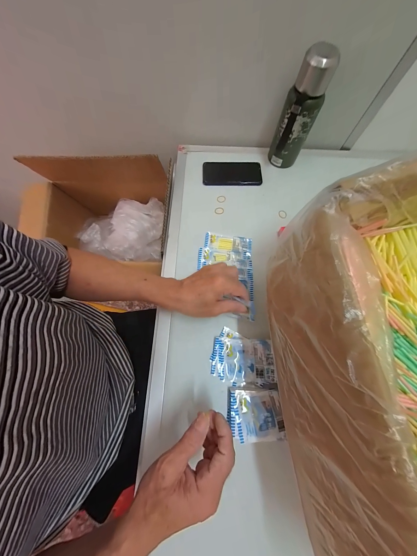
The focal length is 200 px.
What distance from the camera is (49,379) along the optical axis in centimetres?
21.7

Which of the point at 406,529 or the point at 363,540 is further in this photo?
the point at 363,540

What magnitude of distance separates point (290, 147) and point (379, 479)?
0.57 m

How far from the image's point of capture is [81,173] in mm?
574

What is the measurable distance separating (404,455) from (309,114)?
0.54 m

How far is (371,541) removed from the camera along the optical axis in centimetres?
14.4

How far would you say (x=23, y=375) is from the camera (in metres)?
0.19

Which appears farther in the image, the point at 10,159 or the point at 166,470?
the point at 10,159

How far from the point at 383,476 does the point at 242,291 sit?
0.766 ft

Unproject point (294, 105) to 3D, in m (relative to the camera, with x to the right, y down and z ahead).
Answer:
(0.171, -0.343, 0.395)

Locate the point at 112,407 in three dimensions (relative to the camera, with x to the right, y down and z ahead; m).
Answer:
(-0.153, 0.206, 0.316)

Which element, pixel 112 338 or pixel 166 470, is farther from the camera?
pixel 112 338

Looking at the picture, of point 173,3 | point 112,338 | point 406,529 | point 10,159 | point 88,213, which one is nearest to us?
point 406,529

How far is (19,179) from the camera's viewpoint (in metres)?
0.66

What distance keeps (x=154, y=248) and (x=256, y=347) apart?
48.3cm

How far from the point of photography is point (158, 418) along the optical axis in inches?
13.61

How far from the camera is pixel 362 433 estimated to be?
0.15m

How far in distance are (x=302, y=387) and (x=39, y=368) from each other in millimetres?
279

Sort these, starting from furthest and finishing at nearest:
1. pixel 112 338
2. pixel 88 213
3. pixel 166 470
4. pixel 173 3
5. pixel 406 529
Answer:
pixel 88 213, pixel 112 338, pixel 166 470, pixel 173 3, pixel 406 529

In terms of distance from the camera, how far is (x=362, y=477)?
0.487ft

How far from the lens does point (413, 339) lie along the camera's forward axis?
221mm

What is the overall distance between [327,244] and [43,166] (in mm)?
730

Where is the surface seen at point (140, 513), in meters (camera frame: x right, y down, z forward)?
(-0.070, 0.241, 0.203)
